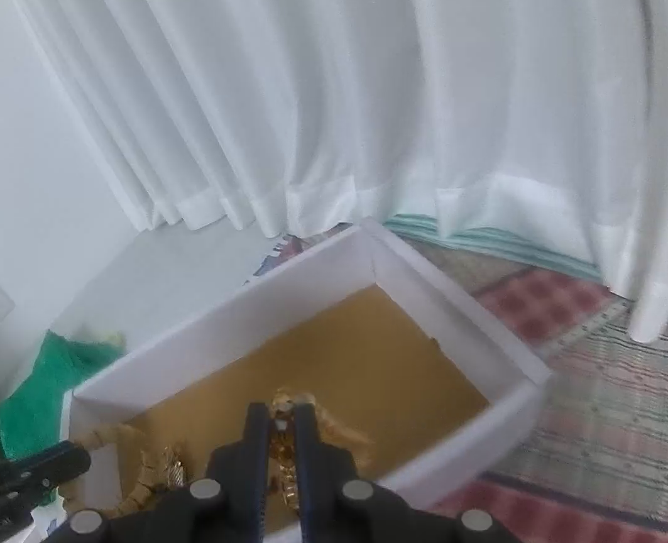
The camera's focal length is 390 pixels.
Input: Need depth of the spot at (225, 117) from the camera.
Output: 23.3 in
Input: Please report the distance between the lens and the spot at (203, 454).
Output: 15.9 in
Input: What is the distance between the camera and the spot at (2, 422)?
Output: 20.0 in
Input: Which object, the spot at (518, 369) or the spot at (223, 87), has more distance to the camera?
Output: the spot at (223, 87)
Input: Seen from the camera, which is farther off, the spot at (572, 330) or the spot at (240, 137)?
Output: the spot at (240, 137)
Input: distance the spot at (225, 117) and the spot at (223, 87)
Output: 2.1 in
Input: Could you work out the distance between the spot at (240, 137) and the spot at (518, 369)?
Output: 21.7 in
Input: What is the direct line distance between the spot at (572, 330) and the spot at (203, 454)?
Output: 18.3 in
